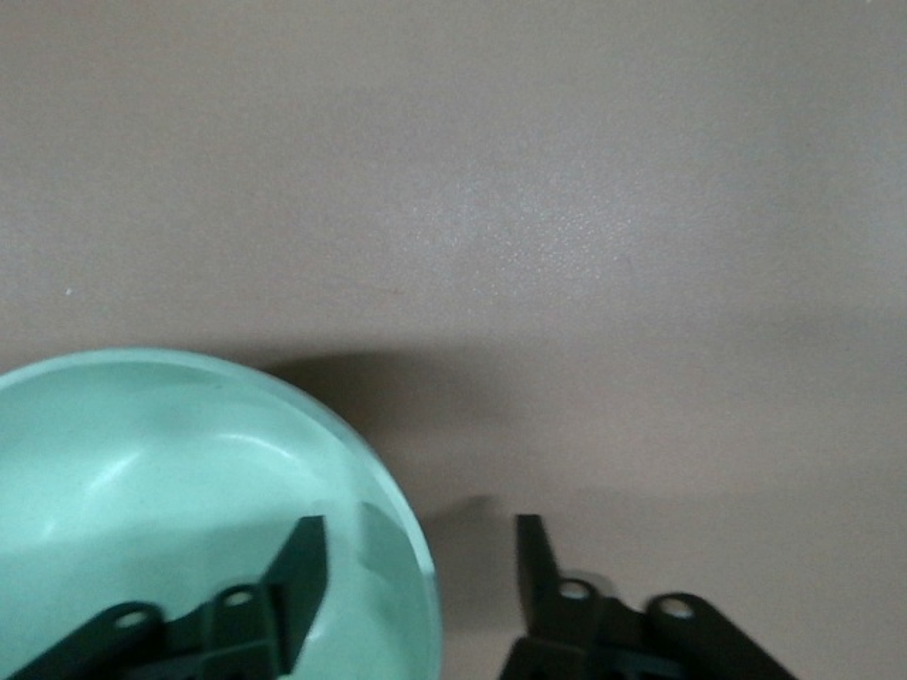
Please estimate the fingertips' distance from the green bowl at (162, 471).
0.084 metres
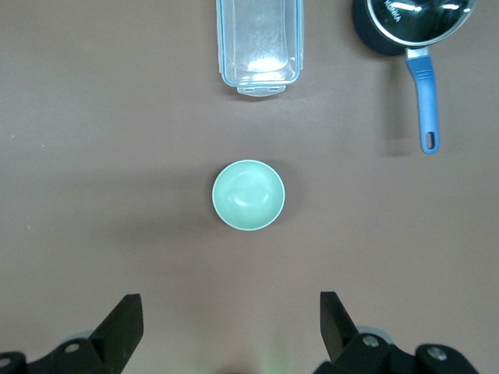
Please estimate the fingertips' distance from the green bowl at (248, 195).
0.439 metres
